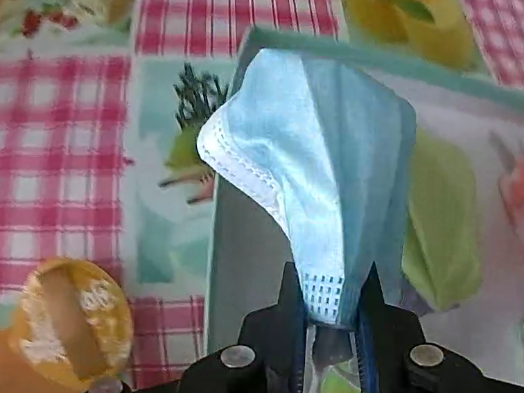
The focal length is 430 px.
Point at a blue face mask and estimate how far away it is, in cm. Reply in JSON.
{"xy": [317, 142], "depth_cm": 10.6}
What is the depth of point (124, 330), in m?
0.138
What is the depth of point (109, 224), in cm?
16.8
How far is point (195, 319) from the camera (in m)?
0.164
